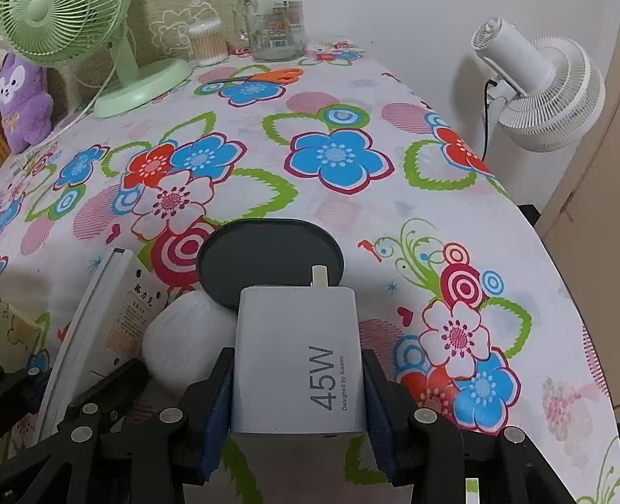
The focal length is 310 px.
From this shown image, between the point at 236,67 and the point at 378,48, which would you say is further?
the point at 378,48

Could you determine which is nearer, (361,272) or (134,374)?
(134,374)

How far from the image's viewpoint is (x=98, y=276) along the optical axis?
0.12 metres

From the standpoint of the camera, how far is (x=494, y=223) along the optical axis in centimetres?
18.8

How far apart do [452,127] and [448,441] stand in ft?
2.71

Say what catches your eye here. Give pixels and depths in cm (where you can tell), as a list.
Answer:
- white fan [545, 91]
- dark grey oval dish [270, 262]: 15.5 cm
- slab [100, 316]: 11.2 cm

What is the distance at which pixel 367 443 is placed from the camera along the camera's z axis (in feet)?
0.38

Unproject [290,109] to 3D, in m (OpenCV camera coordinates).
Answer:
(-0.019, -0.144, 0.287)

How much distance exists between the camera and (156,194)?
0.735 feet

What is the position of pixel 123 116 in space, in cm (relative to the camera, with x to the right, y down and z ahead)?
(-25.5, -19.5, 34.2)

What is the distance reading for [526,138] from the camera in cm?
46.4

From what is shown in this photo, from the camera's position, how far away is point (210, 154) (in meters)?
0.25

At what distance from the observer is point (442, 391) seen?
12.8 centimetres

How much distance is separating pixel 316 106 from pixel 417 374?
26.3 cm

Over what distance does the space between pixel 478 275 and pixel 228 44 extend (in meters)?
0.51

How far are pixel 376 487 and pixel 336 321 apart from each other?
80 mm

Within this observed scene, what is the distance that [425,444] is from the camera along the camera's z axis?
6.4cm

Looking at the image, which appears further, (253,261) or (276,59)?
(276,59)
